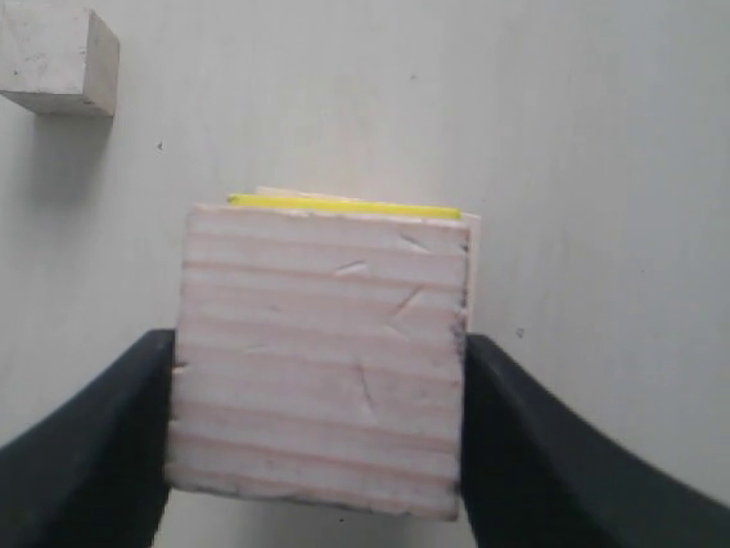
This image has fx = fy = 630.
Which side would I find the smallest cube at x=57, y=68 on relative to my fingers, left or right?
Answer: left
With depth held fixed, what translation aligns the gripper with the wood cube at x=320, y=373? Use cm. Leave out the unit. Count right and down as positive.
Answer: -0.1, -0.7
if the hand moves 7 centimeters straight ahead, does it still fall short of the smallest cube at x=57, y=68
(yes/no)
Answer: yes
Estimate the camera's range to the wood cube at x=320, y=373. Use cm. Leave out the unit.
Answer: 11.0
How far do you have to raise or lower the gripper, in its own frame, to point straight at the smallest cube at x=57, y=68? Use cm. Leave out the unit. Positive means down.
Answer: -3.3
